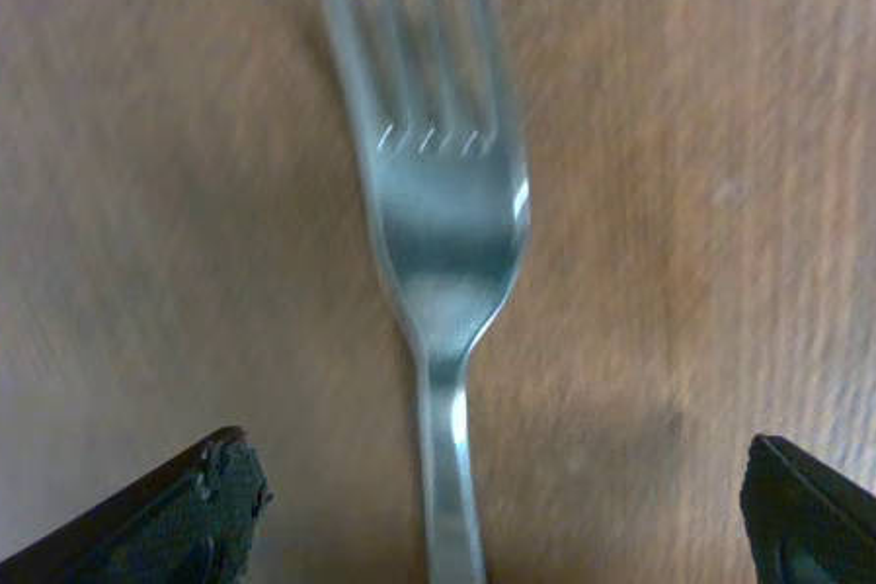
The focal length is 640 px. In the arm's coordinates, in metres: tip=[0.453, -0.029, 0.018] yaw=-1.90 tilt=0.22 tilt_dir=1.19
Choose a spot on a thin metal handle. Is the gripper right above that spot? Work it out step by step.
Thin metal handle: pixel (451, 528)
Going straight down, the gripper lands at: (524, 365)
Offset right in the image ≈ -0.015 m
Offset up in the image ≈ -0.045 m
Image right, in the arm's axes = (cos(yaw), sin(yaw)) = (cos(-1.90), sin(-1.90)) = (-0.323, -0.946)
Image up, in the arm's axes = (-sin(yaw), cos(yaw)) = (0.946, -0.323)
Move = offset right × image right + offset up × image up = -0.015 × (-0.323, -0.946) + (-0.045) × (0.946, -0.323) = (-0.038, 0.029) m
Goal = tip + move = (0.453, -0.029) + (-0.038, 0.029) = (0.415, 0.000) m
Length of the move = √((-0.038)² + 0.029²) = 0.048 m
Lined up (within 0.02 m)? 0.048 ≥ 0.02, so no
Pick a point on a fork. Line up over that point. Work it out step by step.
Fork: pixel (416, 49)
Going straight down, the gripper lands at: (524, 365)
Offset right in the image ≈ -0.018 m
Offset up in the image ≈ 0.056 m
Image right, in the arm's axes = (cos(yaw), sin(yaw)) = (cos(-1.90), sin(-1.90)) = (-0.323, -0.946)
Image up, in the arm's axes = (-sin(yaw), cos(yaw)) = (0.946, -0.323)
Move = offset right × image right + offset up × image up = -0.018 × (-0.323, -0.946) + 0.056 × (0.946, -0.323) = (0.059, -0.001) m
Goal = tip + move = (0.453, -0.029) + (0.059, -0.001) = (0.512, -0.030) m
Length of the move = √(0.059² + (-0.001)²) = 0.059 m
Lined up already (within 0.02 m)? 0.059 ≥ 0.02, so no
